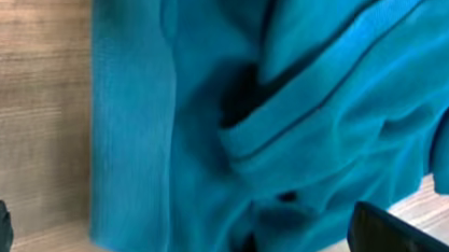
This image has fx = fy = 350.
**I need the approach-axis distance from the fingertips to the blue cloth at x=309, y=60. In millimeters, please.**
74 mm

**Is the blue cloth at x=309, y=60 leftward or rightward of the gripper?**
right

